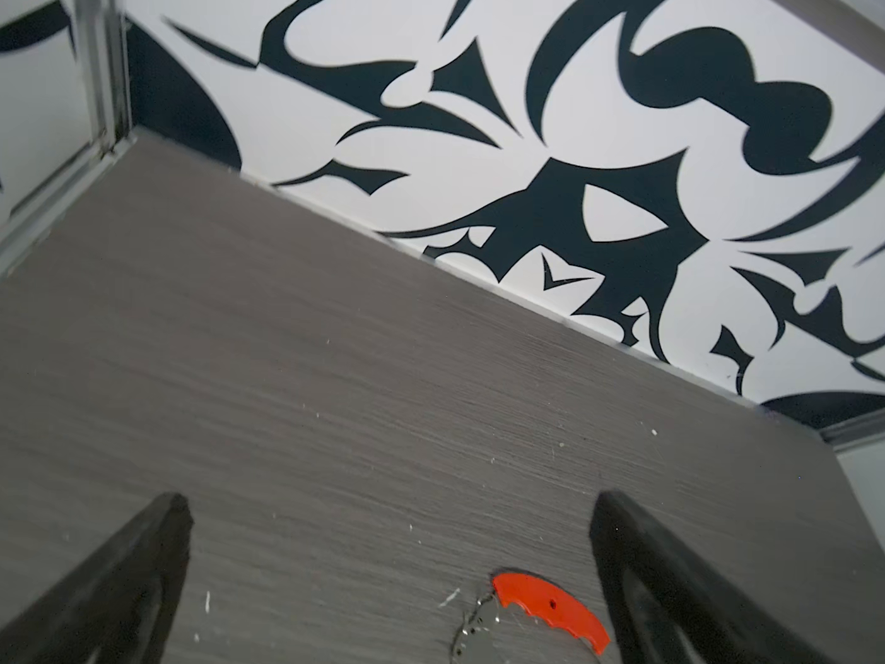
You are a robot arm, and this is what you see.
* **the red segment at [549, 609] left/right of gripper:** Right.
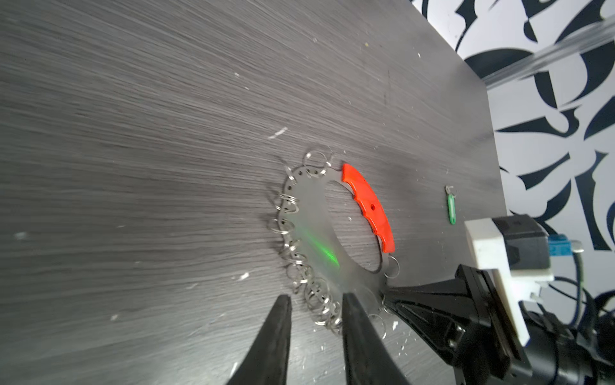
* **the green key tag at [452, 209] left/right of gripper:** Right.
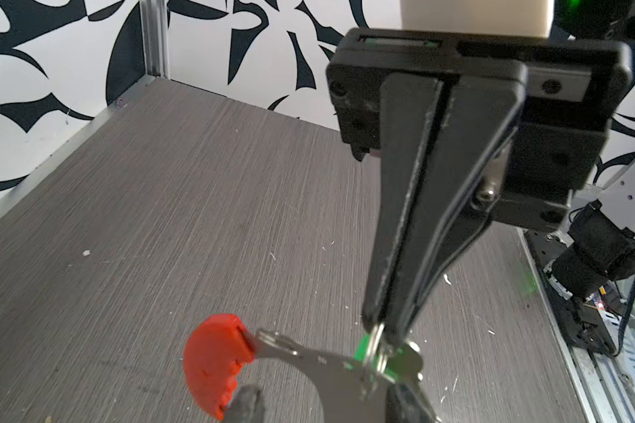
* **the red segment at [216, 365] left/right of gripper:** Left.
